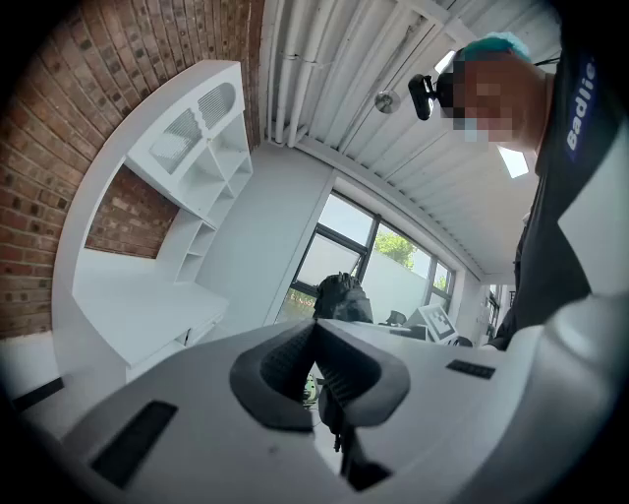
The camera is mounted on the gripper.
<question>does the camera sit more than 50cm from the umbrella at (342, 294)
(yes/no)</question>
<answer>no</answer>
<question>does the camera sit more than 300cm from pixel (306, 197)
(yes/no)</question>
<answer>no</answer>
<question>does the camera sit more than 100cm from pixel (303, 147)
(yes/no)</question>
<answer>yes</answer>
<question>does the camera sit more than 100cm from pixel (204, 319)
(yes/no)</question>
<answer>no</answer>
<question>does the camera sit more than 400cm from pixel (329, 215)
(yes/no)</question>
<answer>no</answer>
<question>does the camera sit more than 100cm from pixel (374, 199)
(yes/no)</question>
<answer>yes</answer>
